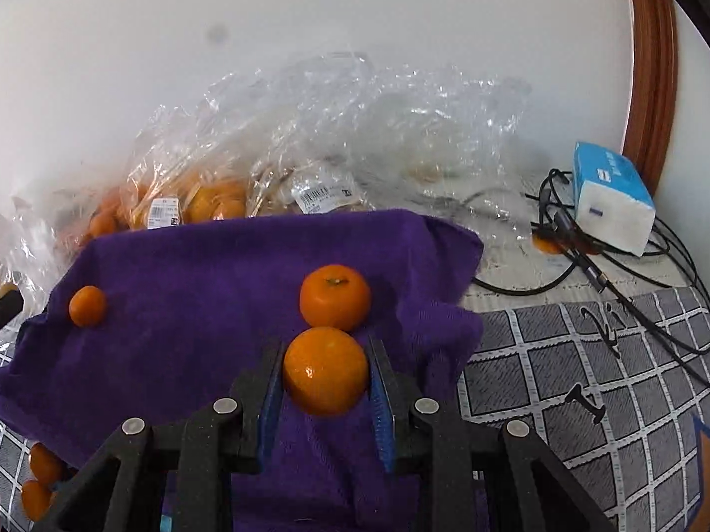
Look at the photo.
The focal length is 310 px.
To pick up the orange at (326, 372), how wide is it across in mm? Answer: 29 mm
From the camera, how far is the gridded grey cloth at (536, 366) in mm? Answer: 144 mm
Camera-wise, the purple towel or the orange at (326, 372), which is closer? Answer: the orange
